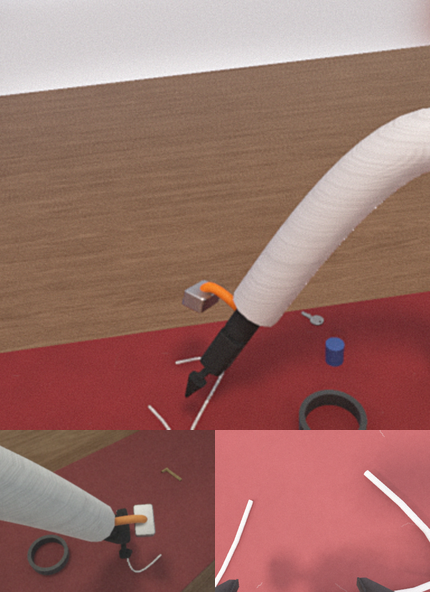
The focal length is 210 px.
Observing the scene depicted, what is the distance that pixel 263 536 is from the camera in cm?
16.1

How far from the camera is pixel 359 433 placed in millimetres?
163

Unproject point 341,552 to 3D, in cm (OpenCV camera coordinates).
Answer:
(1.3, 2.8, 14.5)

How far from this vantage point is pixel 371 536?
0.144m

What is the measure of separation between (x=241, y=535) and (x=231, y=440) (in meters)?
0.090

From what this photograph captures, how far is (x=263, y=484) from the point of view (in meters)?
0.172

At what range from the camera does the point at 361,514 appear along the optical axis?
0.487 ft

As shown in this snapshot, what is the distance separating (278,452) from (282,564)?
9.1cm

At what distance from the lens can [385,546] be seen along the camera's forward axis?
140mm

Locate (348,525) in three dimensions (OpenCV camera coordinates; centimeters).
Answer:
(1.8, 1.0, 14.9)

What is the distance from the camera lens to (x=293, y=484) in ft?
0.544

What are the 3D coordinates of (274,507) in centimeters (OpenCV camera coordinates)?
(-3.9, -0.2, 16.5)

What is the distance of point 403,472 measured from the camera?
0.149 meters

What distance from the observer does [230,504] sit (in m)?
0.175
